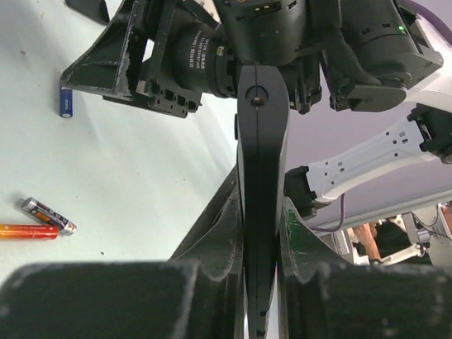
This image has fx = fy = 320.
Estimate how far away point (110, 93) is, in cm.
24.8
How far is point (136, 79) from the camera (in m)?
0.258
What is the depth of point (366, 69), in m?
0.224
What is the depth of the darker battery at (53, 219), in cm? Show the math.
Physical size: about 4.3 cm
Endpoints: (24, 201), (74, 232)
Size in pixels = sqrt((74 - 24)^2 + (232 - 201)^2) = 59 px
Depth = focal length * physical size / size in pixels = 320 * 4.3 / 59 = 23.3 cm
